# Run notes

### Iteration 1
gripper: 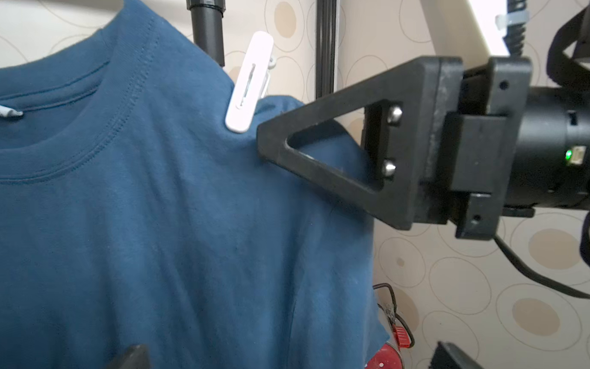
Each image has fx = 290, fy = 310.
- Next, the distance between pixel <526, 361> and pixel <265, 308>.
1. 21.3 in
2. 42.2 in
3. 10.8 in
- 1

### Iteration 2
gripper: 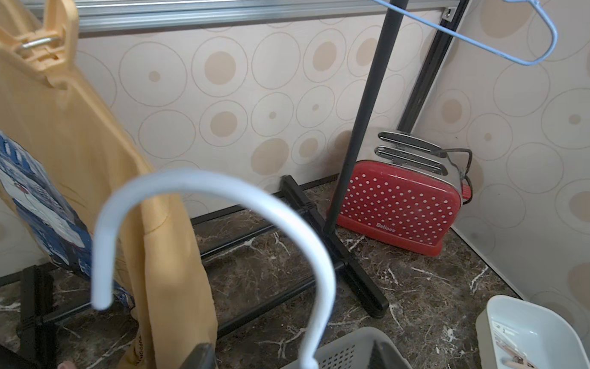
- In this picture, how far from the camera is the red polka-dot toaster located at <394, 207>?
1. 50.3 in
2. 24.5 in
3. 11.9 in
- 2
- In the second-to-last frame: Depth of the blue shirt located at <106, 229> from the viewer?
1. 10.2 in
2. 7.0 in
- 2
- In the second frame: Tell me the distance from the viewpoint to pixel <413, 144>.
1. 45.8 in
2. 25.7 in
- 2
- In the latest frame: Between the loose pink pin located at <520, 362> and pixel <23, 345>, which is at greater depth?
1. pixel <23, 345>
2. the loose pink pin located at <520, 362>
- 2
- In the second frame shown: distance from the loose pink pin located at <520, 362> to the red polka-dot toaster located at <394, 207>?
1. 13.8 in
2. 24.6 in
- 1
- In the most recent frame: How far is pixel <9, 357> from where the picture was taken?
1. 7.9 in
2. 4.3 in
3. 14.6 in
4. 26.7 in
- 3
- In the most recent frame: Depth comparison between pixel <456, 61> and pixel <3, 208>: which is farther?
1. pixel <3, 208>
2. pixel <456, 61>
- 2
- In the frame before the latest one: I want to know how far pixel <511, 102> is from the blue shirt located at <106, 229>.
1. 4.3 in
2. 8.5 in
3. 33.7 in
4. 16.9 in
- 2
